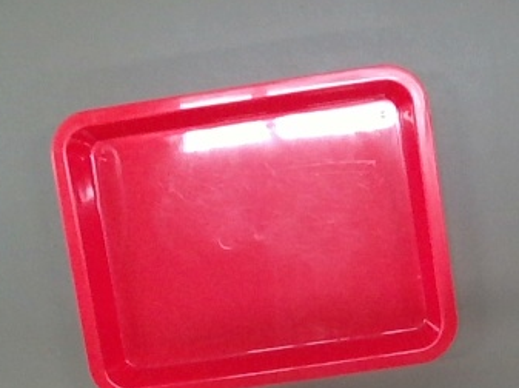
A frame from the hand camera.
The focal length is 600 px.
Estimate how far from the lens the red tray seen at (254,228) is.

Roughly 548 millimetres

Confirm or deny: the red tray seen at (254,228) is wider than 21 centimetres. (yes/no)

Yes

